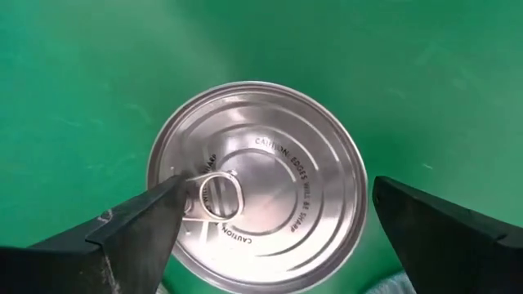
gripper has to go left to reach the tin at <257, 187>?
Yes
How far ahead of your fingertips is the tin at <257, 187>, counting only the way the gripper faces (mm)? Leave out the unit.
6
